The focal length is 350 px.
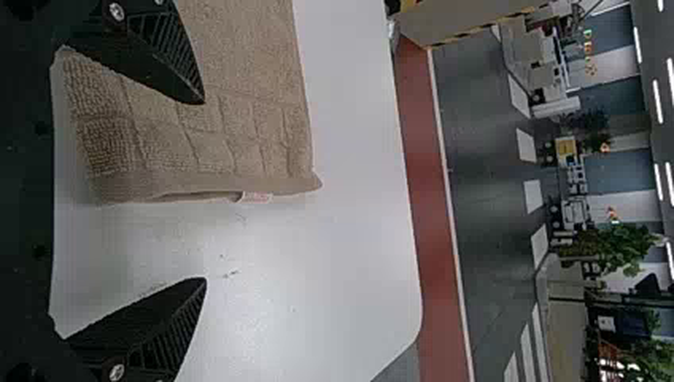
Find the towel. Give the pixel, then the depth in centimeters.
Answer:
(239, 104), 25.1 centimeters

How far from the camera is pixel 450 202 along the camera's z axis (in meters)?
2.975

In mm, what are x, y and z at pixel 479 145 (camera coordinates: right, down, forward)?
(1567, -502, 3935)

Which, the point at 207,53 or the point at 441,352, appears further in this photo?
the point at 441,352

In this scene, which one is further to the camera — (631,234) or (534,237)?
(631,234)

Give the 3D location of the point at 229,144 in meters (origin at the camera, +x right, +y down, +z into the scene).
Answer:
(-0.078, -0.032, 0.240)

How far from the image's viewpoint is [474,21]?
2.397 metres

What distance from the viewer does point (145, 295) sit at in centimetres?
19.9

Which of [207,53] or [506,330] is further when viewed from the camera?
[506,330]

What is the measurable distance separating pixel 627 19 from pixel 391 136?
13.566 meters

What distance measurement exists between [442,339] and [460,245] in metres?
0.855

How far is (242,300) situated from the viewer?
0.775 feet

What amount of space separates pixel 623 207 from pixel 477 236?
40.187 ft

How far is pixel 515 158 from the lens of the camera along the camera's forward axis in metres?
5.553

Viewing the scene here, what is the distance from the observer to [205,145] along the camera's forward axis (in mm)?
227

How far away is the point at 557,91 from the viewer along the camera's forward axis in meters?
7.650

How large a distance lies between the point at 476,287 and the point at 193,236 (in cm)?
343.2

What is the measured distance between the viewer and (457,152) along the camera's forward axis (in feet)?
10.729
